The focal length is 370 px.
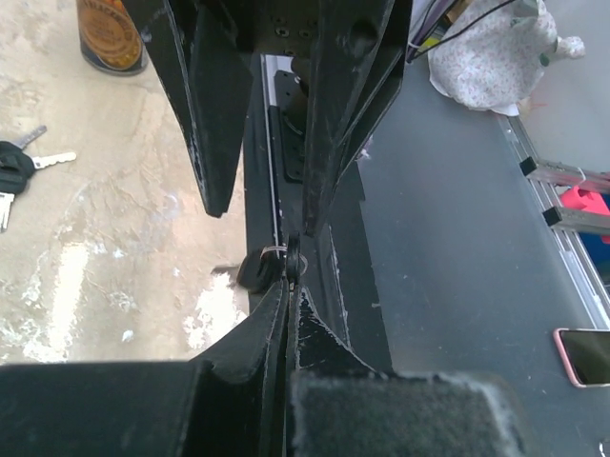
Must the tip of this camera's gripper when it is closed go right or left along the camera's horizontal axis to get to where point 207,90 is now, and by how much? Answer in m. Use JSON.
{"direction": "left", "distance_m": 0.029}

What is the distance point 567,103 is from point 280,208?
0.817m

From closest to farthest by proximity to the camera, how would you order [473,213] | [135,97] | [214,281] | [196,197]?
[214,281] < [196,197] < [135,97] < [473,213]

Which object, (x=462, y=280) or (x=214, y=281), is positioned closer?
(x=214, y=281)

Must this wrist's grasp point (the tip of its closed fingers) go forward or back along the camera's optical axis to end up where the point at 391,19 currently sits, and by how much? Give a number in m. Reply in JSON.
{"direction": "back", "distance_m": 0.027}

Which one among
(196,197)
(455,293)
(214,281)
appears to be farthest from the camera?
(455,293)

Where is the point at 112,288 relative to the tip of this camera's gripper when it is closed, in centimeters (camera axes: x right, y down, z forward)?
(-16.7, 2.6, 17.7)

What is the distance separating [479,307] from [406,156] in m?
0.248

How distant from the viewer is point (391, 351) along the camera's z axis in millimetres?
403

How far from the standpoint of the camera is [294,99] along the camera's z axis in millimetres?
517

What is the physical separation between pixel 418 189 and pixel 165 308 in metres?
0.391

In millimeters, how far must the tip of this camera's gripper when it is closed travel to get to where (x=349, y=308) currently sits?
270

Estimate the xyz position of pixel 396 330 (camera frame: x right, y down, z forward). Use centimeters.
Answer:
(9.6, 11.2, 41.9)

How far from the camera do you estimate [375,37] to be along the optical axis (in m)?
0.102

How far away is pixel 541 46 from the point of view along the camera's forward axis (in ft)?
1.973

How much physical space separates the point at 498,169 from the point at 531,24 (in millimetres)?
237

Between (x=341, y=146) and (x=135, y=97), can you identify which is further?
(x=135, y=97)

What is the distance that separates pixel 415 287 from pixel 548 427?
0.231 metres

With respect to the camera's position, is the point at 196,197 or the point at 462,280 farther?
the point at 462,280

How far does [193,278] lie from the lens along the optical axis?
0.360 m

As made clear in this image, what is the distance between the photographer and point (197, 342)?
334 mm

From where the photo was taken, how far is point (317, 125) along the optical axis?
4.86 inches

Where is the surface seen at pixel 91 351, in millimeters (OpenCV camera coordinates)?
(-177, 97, 296)

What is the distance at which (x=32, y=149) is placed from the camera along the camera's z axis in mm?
355

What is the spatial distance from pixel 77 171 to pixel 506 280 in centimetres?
56.3

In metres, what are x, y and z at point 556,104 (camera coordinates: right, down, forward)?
(0.587, -0.305, 0.880)

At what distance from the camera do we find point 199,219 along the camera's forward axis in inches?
15.46
